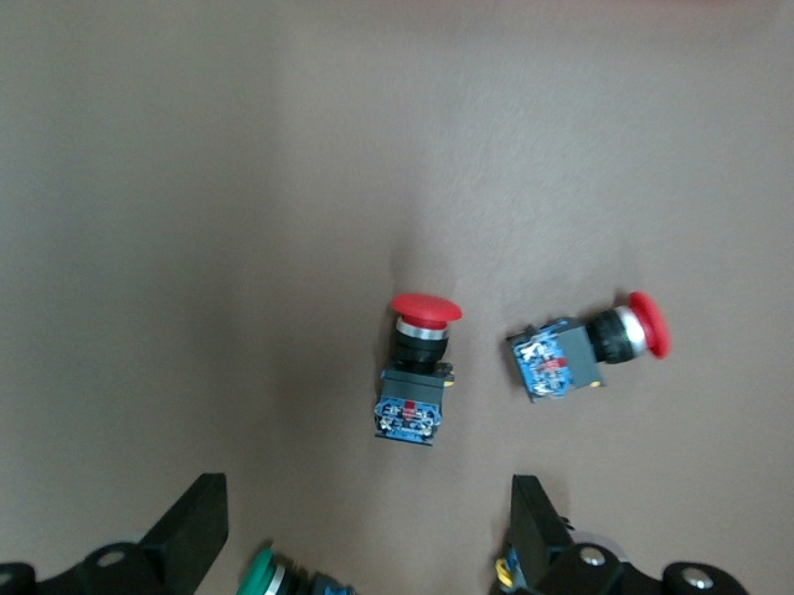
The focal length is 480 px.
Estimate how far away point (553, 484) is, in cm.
28.8
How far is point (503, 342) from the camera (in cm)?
27.8
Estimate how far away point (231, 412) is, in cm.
29.3
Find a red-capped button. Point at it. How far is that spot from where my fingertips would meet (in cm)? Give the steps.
Where the fingertips would meet: at (370, 484), depth ≈ 16.4 cm
Red-capped button: at (423, 310), depth ≈ 24.4 cm
Forward = object depth - fingertip depth = 24.4 - 16.4 = 8.0 cm
Right of the fingertips ≈ 2.2 cm
Down from the fingertips ≈ -5.8 cm
Distance = √(forward² + right² + down²) = √(8.0² + 2.2² + (-5.8)²) = 10.1 cm
